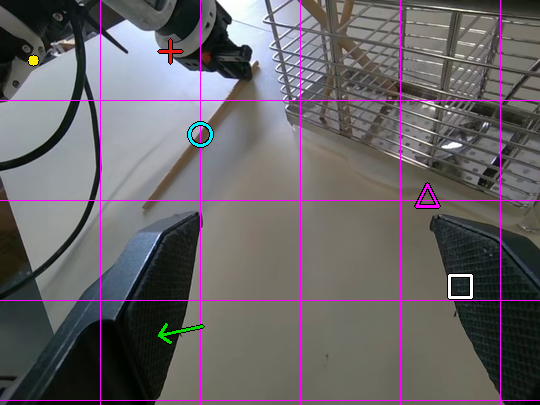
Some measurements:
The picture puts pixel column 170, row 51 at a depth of 13.4 inches.
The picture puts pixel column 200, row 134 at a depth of 14.1 inches.
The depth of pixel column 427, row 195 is 9.6 inches.
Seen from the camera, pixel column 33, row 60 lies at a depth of 9.6 inches.
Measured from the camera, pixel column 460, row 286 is 3.4 inches away.
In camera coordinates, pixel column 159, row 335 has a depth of 2.7 inches.
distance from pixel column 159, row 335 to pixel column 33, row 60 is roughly 10.5 inches
